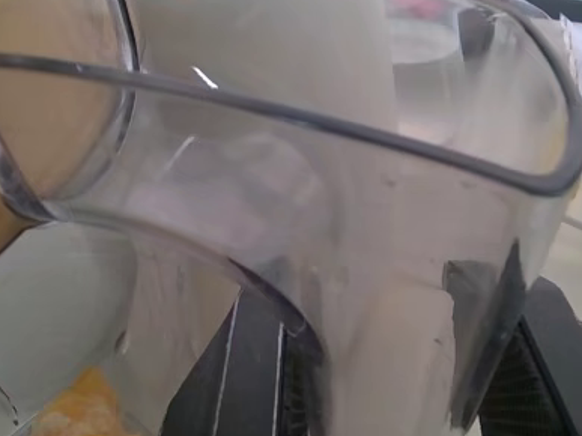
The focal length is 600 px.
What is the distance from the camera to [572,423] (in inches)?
2.33

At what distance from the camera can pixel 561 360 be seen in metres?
0.07

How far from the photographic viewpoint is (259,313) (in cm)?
7.2

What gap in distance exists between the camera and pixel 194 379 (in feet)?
0.21

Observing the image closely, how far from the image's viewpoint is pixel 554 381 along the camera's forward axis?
6.3 cm

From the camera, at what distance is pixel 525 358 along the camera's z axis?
0.07 meters

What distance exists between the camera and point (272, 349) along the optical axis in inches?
2.68

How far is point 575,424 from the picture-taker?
0.06 metres
